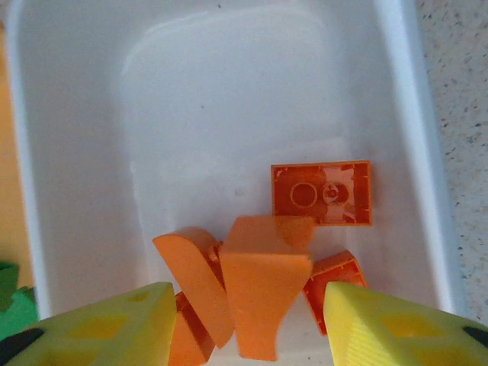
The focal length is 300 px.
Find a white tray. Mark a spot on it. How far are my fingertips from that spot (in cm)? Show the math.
Where the fingertips would meet: pixel (249, 296), depth ≈ 9.3 cm
White tray: pixel (69, 113), depth ≈ 14.8 cm
Forward = object depth − fingertip depth = 14.8 − 9.3 = 5.5 cm
Right of the fingertips ≈ -9.0 cm
Down from the fingertips ≈ -7.1 cm
Straight-line distance = √(forward² + right² + down²) = √(5.5² + (-9.0)² + (-7.1)²) = 12.7 cm
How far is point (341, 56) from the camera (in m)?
0.168
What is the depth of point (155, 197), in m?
0.182
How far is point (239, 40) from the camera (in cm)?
17.3
